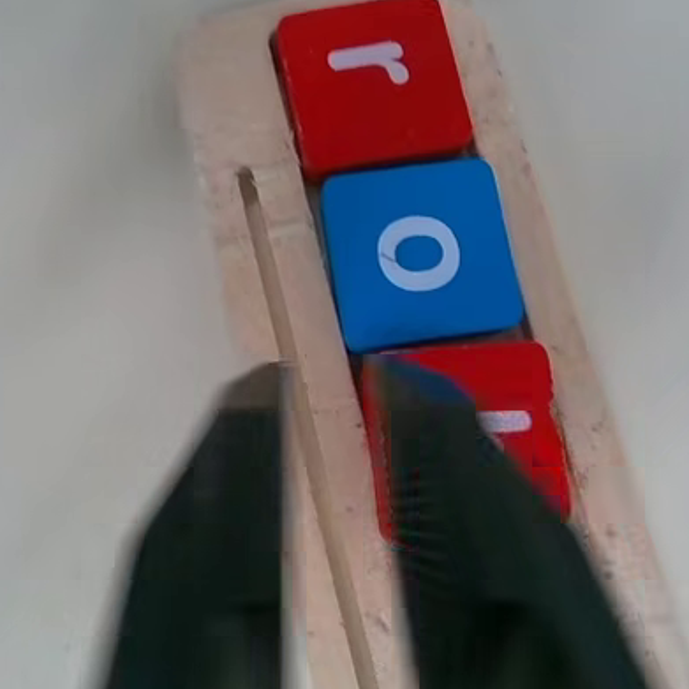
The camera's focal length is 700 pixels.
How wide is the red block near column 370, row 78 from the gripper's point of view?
The real width of the red block near column 370, row 78 is roughly 1.2 inches.
